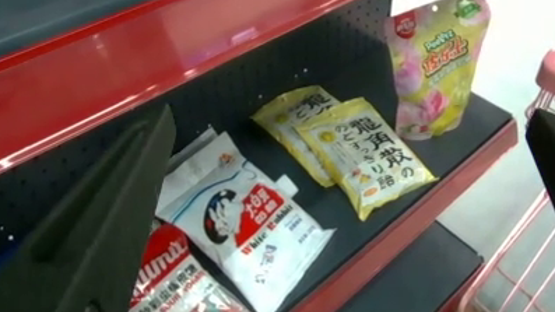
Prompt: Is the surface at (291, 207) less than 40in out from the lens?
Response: Yes.

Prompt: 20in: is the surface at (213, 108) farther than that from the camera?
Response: Yes.

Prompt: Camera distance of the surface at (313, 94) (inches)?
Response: 29.7in.

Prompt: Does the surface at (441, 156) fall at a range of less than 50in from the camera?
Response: Yes.

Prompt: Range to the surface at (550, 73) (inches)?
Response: 18.6in.

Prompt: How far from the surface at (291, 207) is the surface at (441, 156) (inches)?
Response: 9.7in.

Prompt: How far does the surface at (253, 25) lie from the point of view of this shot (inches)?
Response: 9.5in.

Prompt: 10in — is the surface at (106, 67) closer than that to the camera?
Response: Yes.

